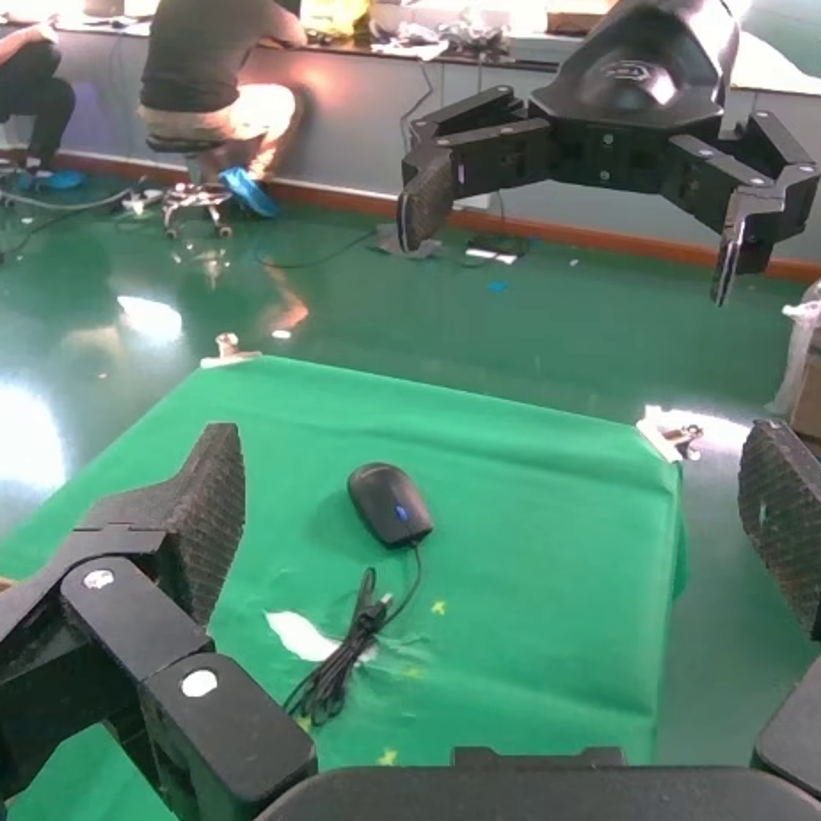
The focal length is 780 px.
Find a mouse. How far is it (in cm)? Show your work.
Position in the image: (391, 505)
Edge pixels: (360, 519), (417, 491)
Span in the image = √((417 - 360)² + (519 - 491)²) = 64 px
True span ≈ 6.2 cm
Distance = focal length · true span / span in the image = 780 · 6.2 / 64 = 75.6 cm
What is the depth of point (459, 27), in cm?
297.5
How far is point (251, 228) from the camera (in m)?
3.158
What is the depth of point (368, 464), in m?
0.785
